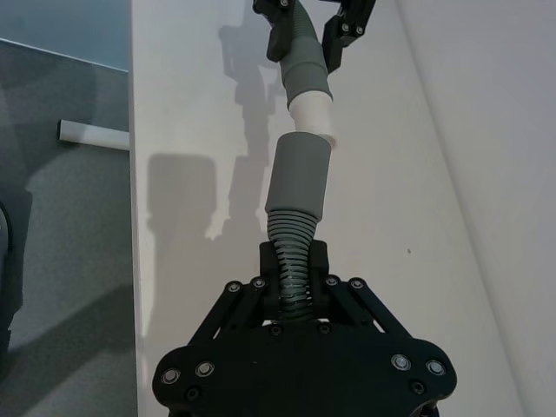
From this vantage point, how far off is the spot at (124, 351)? About 86 centimetres.
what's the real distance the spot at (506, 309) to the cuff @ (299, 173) About 48 centimetres.
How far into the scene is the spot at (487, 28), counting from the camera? About 52 centimetres.
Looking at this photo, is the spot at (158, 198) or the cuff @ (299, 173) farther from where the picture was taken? The spot at (158, 198).
